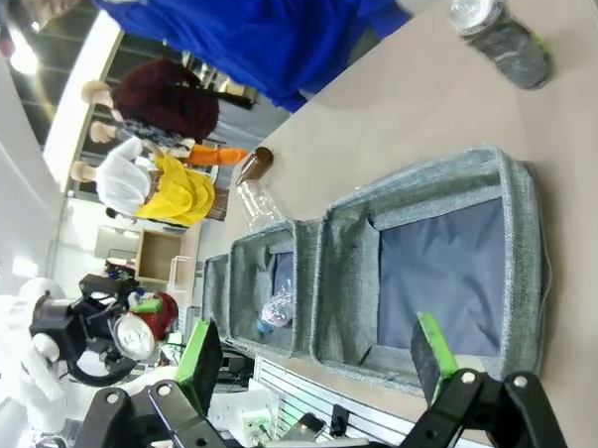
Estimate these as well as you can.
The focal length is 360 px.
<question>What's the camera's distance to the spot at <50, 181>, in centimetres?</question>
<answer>About 419.9 centimetres</answer>
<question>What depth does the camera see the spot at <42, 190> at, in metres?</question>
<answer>About 3.881 metres</answer>
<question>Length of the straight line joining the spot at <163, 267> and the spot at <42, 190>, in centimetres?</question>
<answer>About 266.0 centimetres</answer>
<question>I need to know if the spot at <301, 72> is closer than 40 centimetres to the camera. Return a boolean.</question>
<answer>False</answer>
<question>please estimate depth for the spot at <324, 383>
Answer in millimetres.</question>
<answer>About 563 millimetres</answer>
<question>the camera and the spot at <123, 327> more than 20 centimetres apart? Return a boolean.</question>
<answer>True</answer>
